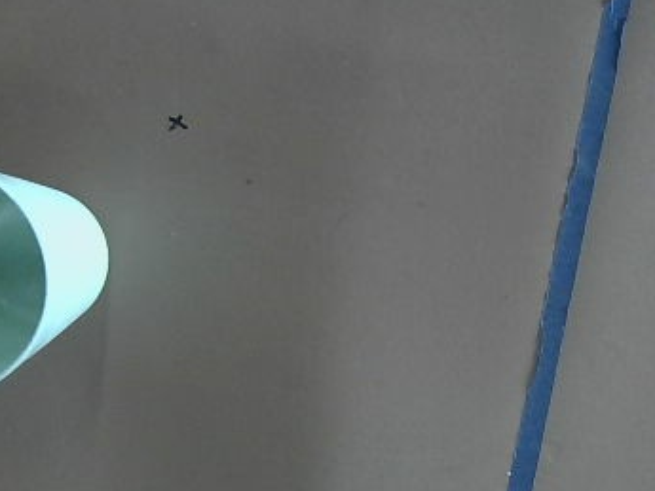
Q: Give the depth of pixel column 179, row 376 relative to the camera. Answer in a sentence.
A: The camera's distance to pixel column 179, row 376 comes out to 14.5 inches.
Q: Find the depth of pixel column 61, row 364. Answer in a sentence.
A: In this image, the depth of pixel column 61, row 364 is roughly 14.7 inches.
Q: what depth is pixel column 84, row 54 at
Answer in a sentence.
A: The camera sees pixel column 84, row 54 at a depth of 14.2 inches.
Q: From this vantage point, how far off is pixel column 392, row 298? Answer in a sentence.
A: The camera's distance to pixel column 392, row 298 comes out to 14.1 inches.
